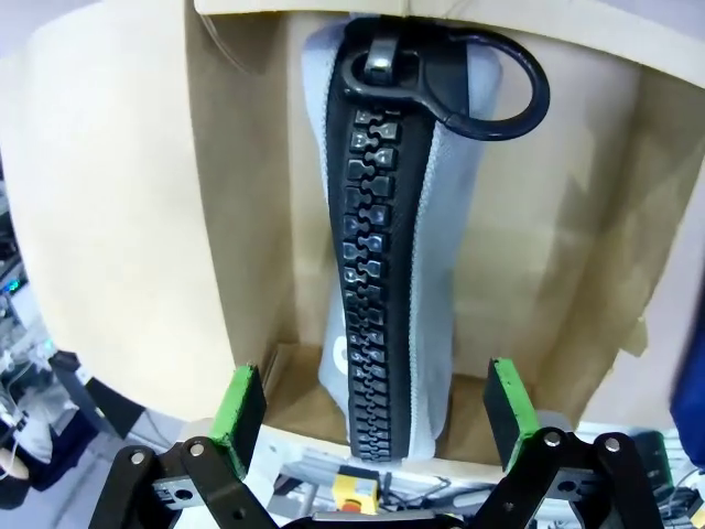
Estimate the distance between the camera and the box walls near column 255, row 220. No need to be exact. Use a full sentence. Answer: From the lens, the box walls near column 255, row 220 are about 0.20 metres away.
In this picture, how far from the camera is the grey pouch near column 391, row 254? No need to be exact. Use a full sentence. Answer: The distance between the lens and the grey pouch near column 391, row 254 is 0.11 metres.
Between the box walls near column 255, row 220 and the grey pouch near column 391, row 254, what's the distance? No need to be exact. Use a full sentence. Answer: Taking depth into account, the box walls near column 255, row 220 and the grey pouch near column 391, row 254 are 0.10 metres apart.
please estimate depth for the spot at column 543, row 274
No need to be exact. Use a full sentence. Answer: The camera sees the spot at column 543, row 274 at a depth of 0.22 metres.
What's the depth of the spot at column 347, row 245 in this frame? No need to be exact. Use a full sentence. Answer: The distance between the lens and the spot at column 347, row 245 is 0.12 metres.
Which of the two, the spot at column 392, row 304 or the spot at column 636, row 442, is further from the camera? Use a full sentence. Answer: Between the spot at column 392, row 304 and the spot at column 636, row 442, the one lying at greater depth is the spot at column 636, row 442.
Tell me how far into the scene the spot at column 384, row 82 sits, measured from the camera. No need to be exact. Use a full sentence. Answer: The spot at column 384, row 82 is at a depth of 0.10 metres.
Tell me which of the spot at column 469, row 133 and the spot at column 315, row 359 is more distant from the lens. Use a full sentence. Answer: Of the pair the spot at column 469, row 133 and the spot at column 315, row 359, the one farther out is the spot at column 315, row 359.
